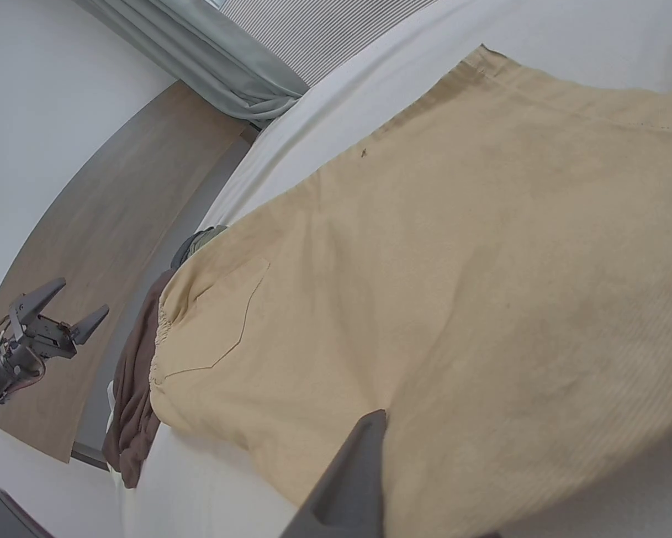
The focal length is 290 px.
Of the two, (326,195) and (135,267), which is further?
(135,267)

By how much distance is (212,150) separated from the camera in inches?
44.64

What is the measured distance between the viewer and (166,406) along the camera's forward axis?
0.704 ft

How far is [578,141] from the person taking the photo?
90 mm

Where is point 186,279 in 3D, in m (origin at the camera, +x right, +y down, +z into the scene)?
(-0.167, 0.011, 0.308)

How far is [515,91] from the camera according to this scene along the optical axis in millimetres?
132

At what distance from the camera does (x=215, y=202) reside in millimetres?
1004

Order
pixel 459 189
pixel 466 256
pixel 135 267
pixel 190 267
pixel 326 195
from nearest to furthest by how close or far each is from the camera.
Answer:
pixel 466 256, pixel 459 189, pixel 326 195, pixel 190 267, pixel 135 267

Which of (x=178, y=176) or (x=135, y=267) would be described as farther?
(x=178, y=176)

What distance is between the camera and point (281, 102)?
44.97 inches

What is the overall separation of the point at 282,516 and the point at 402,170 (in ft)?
0.677

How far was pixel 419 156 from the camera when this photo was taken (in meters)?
0.165

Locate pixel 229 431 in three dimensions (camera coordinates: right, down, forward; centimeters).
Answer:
(-6.3, 9.1, 14.8)

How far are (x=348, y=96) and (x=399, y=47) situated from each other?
0.144 m

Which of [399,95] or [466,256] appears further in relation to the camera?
[399,95]

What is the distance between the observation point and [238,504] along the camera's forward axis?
14.8 cm

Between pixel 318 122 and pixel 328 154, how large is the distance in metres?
0.216

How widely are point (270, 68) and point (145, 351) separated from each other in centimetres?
114.7

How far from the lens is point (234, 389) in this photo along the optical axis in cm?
16.7

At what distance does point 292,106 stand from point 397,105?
1.028 meters

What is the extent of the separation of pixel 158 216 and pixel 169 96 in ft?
1.821

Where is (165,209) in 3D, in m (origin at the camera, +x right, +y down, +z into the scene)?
(-0.623, -0.210, 0.973)

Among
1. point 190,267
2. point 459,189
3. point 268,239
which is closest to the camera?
point 459,189
